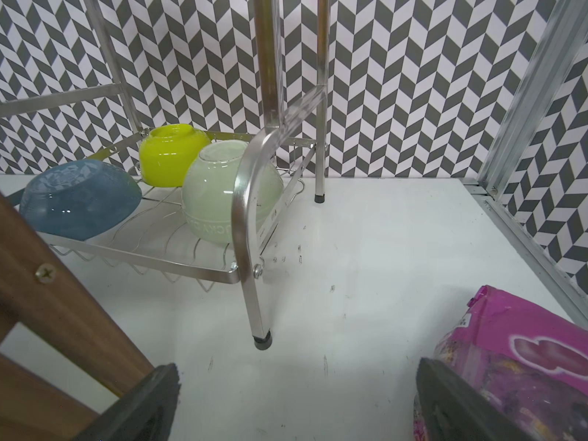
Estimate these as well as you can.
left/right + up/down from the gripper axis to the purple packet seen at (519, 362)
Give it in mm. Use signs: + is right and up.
(145, -48)

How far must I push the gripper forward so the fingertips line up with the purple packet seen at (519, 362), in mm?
40

